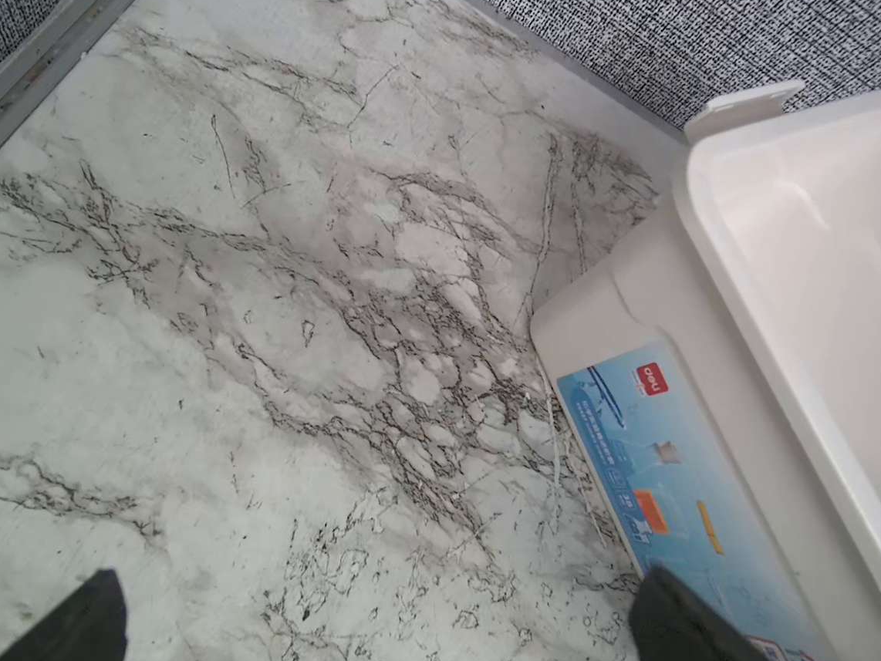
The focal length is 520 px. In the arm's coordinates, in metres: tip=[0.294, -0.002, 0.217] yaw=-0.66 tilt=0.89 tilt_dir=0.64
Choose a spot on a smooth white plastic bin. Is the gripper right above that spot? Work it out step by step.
Smooth white plastic bin: pixel (858, 270)
Where the gripper would land: (248, 553)
Offset right in the picture ≈ 0.386 m
Offset up in the picture ≈ 0.163 m
Picture right, in the arm's axes = (cos(yaw), sin(yaw)) = (cos(-0.66), sin(-0.66)) = (0.790, -0.613)
Picture up, in the arm's axes = (-sin(yaw), cos(yaw)) = (0.613, 0.790)
Move = offset right × picture right + offset up × picture up = 0.386 × (0.790, -0.613) + 0.163 × (0.613, 0.790) = (0.405, -0.108) m
New position = tip + move = (0.294, -0.002) + (0.405, -0.108) = (0.699, -0.110) m
Length of the move = √(0.405² + (-0.108)²) = 0.419 m
Lined up (within 0.02 m)? 0.419 ≥ 0.02, so no
